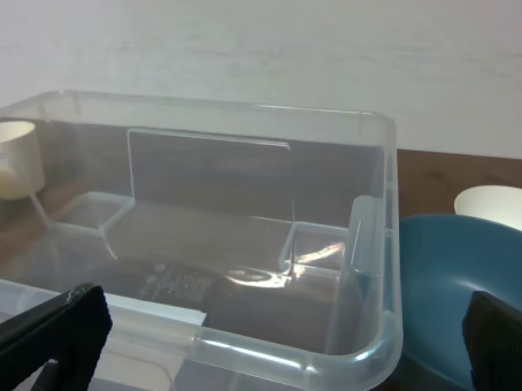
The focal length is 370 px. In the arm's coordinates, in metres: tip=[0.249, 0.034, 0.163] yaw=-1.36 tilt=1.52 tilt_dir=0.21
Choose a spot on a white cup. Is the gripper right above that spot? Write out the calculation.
White cup: pixel (6, 138)
Going straight down, the gripper lands: below the picture
Error right in the picture: about -0.284 m
Error up in the picture: about 0.286 m
Picture right, in the arm's axes = (cos(yaw), sin(yaw)) = (cos(-1.36), sin(-1.36)) = (0.209, -0.978)
Picture up, in the arm's axes = (-sin(yaw), cos(yaw)) = (0.978, 0.209)
Move = error right * picture right + error up * picture up = -0.284 * (0.209, -0.978) + 0.286 * (0.978, 0.209) = (0.220, 0.338) m
Target = tip + move = (0.249, 0.034) + (0.220, 0.338) = (0.469, 0.372) m
Distance to move = sqrt(0.220^2 + 0.338^2) = 0.403 m
Lined up (within 0.02 m)? 0.403 >= 0.02, so no
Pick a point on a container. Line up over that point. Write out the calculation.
Container: pixel (210, 206)
Going straight down, the gripper lands: below the picture
Error right in the picture: about -0.090 m
Error up in the picture: about 0.304 m
Picture right, in the arm's axes = (cos(yaw), sin(yaw)) = (cos(-1.36), sin(-1.36)) = (0.209, -0.978)
Picture up, in the arm's axes = (-sin(yaw), cos(yaw)) = (0.978, 0.209)
Move = error right * picture right + error up * picture up = -0.090 * (0.209, -0.978) + 0.304 * (0.978, 0.209) = (0.279, 0.152) m
Target = tip + move = (0.249, 0.034) + (0.279, 0.152) = (0.528, 0.186) m
Distance to move = sqrt(0.279^2 + 0.152^2) = 0.318 m
Lined up before the move (within 0.02 m)? 0.318 >= 0.02, so no
